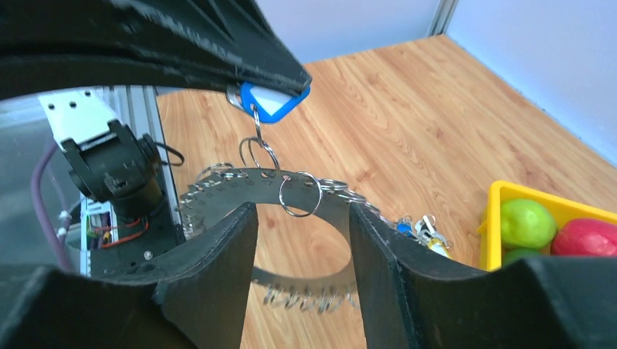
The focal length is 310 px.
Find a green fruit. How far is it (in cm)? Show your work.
Pixel: (527, 222)
Endpoints: (528, 199), (528, 247)
Apparent size = 247 - 199 = 48 px
Physical size: about 6.2 cm
Distance from the camera = focal length * physical size / apparent size = 310 * 6.2 / 48 = 40.0 cm
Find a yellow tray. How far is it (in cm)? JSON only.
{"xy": [566, 210], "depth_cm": 41.2}
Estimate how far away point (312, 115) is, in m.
0.590
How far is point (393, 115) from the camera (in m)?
0.599
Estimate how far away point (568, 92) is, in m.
0.595
